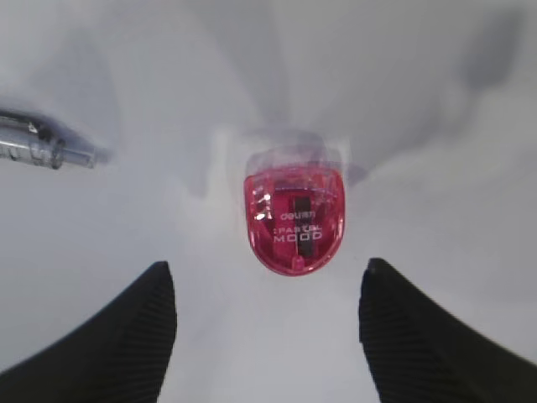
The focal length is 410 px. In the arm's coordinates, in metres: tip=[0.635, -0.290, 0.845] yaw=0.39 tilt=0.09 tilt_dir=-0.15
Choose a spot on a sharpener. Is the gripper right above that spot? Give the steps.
Sharpener: pixel (295, 220)
Spot straight below the gripper: (258, 219)
Gap right in the image: about 0.014 m
Gap up in the image: about 0.000 m
Image right, in the arm's axes = (cos(yaw), sin(yaw)) = (cos(0.39), sin(0.39)) = (0.925, 0.380)
Image up, in the arm's axes = (-sin(yaw), cos(yaw)) = (-0.380, 0.925)
Move = gap right * image right + gap up * image up = 0.014 * (0.925, 0.380) + 0.000 * (-0.380, 0.925) = (0.013, 0.005) m
New position = tip + move = (0.635, -0.290) + (0.013, 0.005) = (0.648, -0.285) m
Distance to move = sqrt(0.013^2 + 0.005^2) = 0.014 m
Lined up (within 0.02 m)? 0.014 < 0.02, so yes
